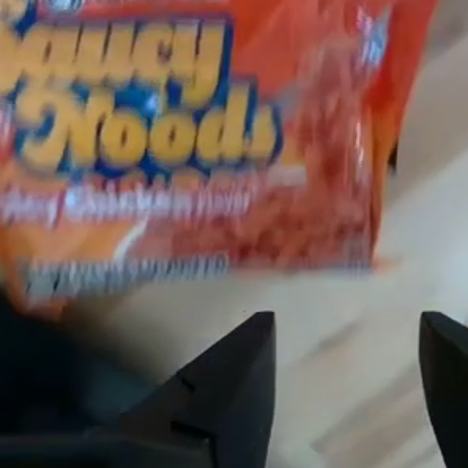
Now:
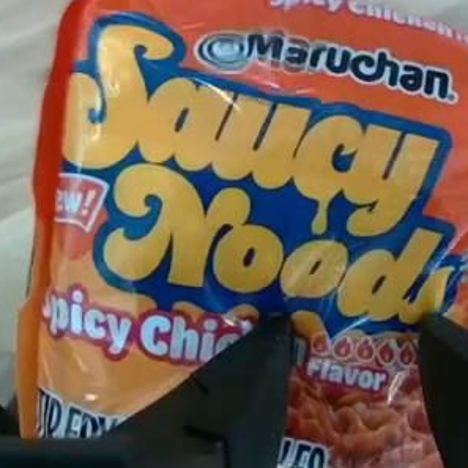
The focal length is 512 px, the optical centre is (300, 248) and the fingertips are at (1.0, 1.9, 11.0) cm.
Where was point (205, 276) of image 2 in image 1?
[97, 157]
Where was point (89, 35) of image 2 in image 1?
out of view
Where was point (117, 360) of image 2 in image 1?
[54, 230]
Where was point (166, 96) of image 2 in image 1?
[33, 36]
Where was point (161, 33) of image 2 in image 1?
out of view
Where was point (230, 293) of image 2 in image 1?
[120, 165]
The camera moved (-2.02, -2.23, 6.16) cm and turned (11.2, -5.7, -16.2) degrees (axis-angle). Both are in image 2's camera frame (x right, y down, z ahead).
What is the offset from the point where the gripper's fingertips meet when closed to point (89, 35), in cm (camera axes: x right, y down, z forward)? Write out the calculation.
In image 1: out of view, so can't triangulate
Estimated depth ≈ 9.2 cm
Right of the camera = (x − centre x) × depth ÷ focal length = (89 − 300) × 9.2 ÷ 512 = -3.8 cm
Down from the camera = (y − centre y) × depth ÷ focal length = (35 − 248) × 9.2 ÷ 512 = -3.8 cm
From the fingertips = (right, down, depth) − fingertips = (-3.8, -3.8, 9.2) − (1.0, 1.9, 11.0) = (-4.8, -5.7, -1.8) cm
If I closed now, would that point be between the fingertips? no
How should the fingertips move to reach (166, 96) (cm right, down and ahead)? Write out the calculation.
In image 1: (33, 36)
Lens distortion: too large to triangulate
Estimated depth ≈ 9.4 cm
Right of the camera = (x − centre x) × depth ÷ focal length = (166 − 300) × 9.4 ÷ 512 = -2.5 cm
Down from the camera = (y − centre y) × depth ÷ focal length = (96 − 248) × 9.4 ÷ 512 = -2.8 cm
From the fingertips = (right, down, depth) − fingertips = (-2.5, -2.8, 9.4) − (1.0, 1.9, 11.0) = (-3.5, -4.7, -1.6) cm
If I closed now, would that point be between the fingertips? no
